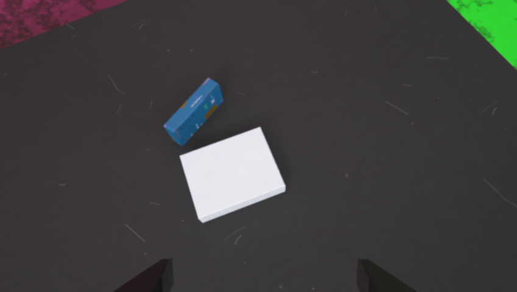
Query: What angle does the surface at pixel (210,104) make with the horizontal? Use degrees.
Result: 90
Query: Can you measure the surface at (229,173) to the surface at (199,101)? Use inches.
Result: 2.8
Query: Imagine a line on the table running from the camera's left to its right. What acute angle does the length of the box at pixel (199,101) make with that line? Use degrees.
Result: 53
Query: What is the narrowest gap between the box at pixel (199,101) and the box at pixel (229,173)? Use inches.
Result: 0.6
